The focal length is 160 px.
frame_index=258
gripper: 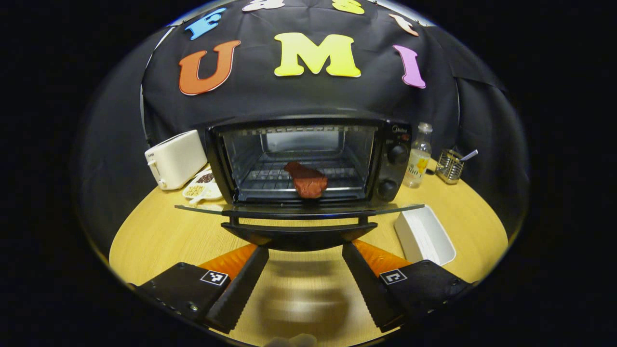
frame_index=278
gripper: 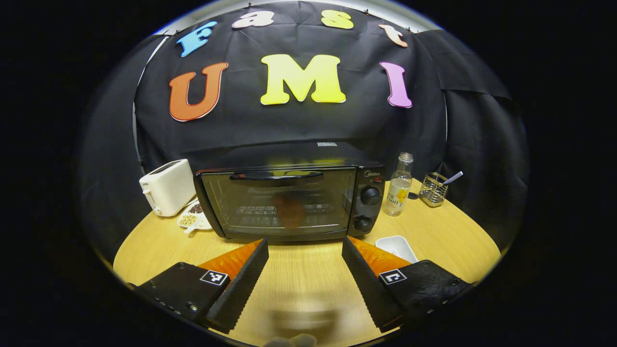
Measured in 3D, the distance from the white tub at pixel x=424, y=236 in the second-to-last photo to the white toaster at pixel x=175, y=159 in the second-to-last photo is 610 millimetres.
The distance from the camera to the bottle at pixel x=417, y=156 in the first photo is 277 millimetres.
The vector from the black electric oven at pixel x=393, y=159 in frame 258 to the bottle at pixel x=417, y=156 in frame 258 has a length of 144 millimetres.
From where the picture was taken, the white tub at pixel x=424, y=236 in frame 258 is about 181 millimetres away.
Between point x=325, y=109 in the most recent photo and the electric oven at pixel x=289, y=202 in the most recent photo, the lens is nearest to the electric oven at pixel x=289, y=202 in the most recent photo.
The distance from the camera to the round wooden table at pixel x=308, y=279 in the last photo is 208 millimetres.
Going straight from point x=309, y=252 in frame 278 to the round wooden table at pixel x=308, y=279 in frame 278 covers 69 millimetres.
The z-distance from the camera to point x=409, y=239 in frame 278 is 257 millimetres.
